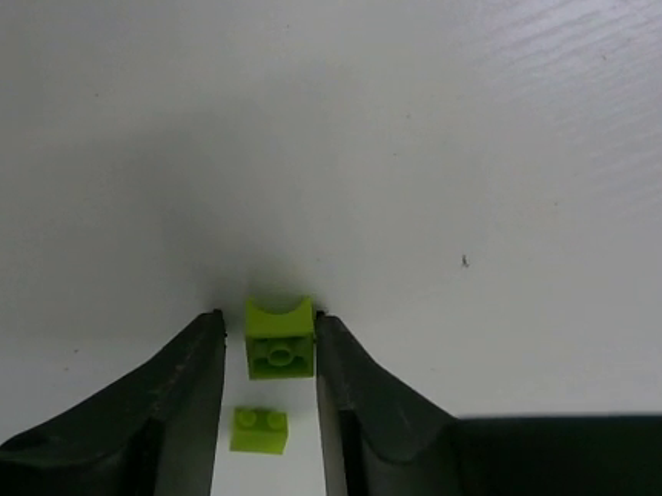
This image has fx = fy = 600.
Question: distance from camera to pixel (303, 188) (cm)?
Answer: 12.8cm.

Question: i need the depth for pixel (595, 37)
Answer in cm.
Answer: 11.4cm.

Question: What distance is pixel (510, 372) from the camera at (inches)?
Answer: 6.7in.

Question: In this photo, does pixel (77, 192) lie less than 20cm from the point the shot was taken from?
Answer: Yes.

